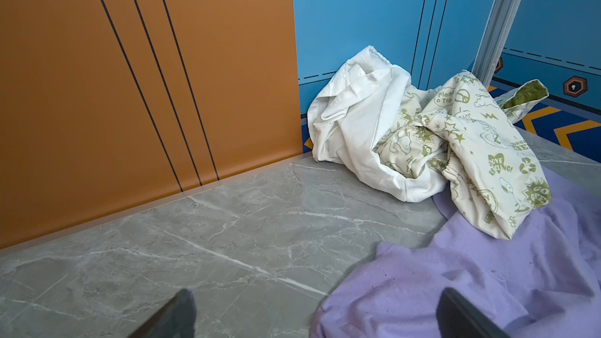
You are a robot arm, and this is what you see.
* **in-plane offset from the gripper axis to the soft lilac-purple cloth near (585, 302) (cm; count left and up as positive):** -30.3, -17.3
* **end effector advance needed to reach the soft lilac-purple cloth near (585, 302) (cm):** 11.9
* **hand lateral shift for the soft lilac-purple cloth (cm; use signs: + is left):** -30.3
